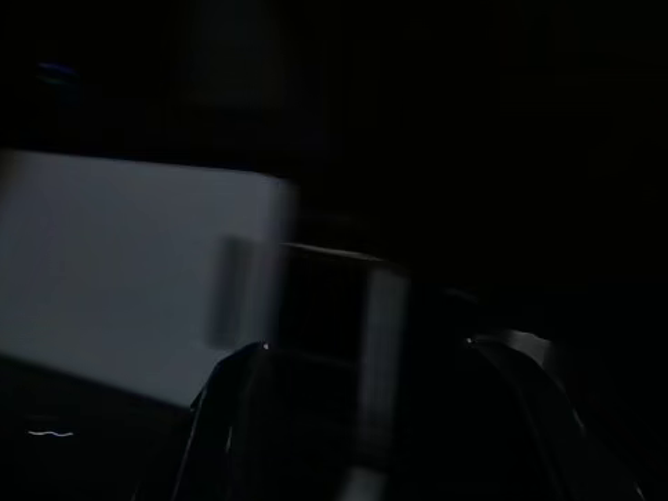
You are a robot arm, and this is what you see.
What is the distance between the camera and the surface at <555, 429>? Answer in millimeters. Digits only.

74

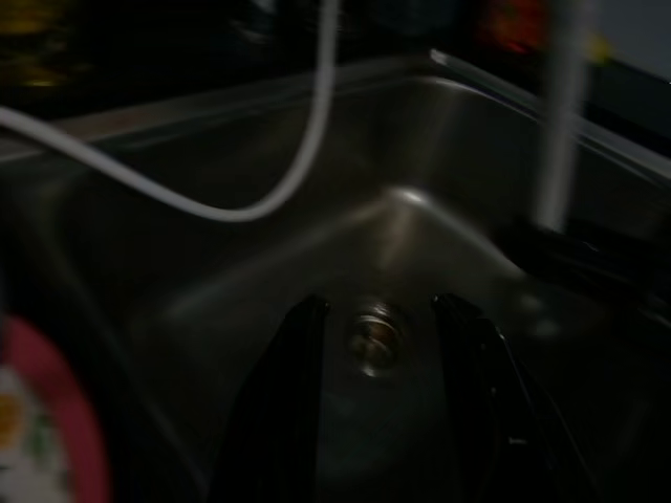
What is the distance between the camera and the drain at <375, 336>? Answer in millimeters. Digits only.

472

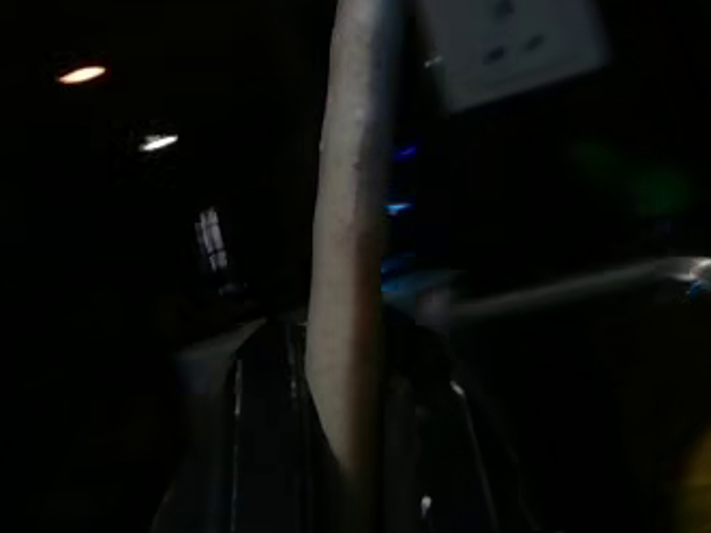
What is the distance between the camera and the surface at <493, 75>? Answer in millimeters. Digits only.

435

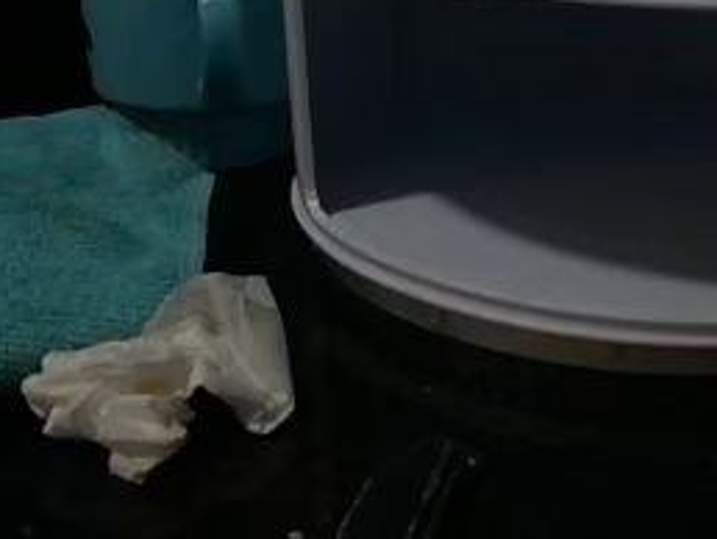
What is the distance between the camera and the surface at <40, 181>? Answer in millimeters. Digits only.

371

